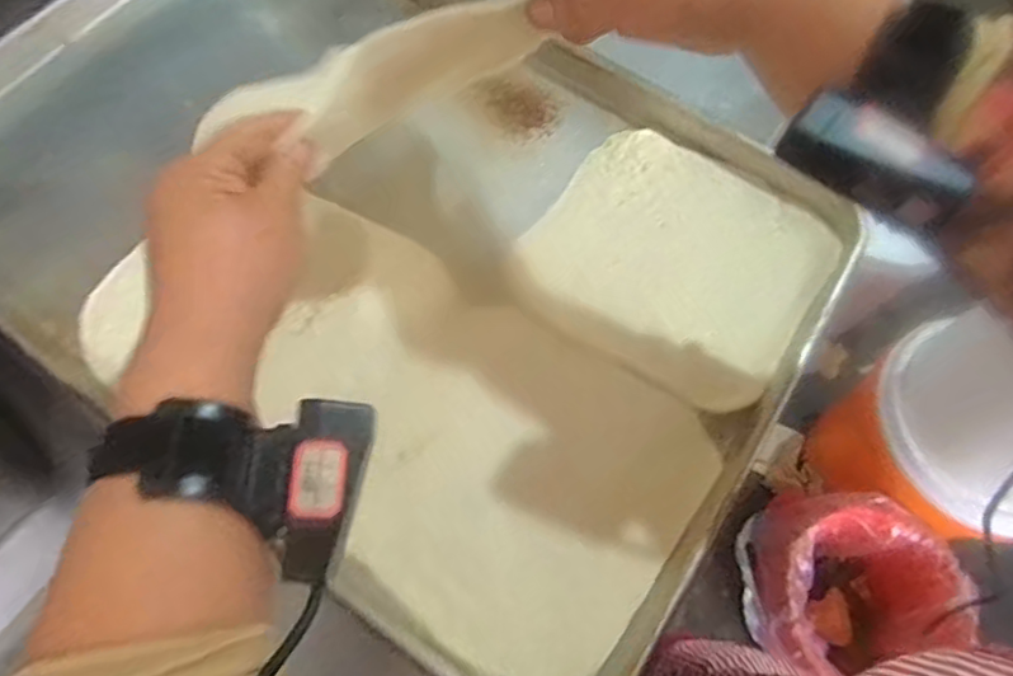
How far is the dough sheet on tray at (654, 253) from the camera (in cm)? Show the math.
Edge pixels: (556, 199), (795, 338)
Physical size: about 19.4 cm
Apparent size = sqrt((795 - 556)^2 + (338 - 199)^2) = 276 px
Focal length: about 730 px
Distance = focal length * physical size / apparent size = 730 * 19.4 / 276 = 51.3 cm
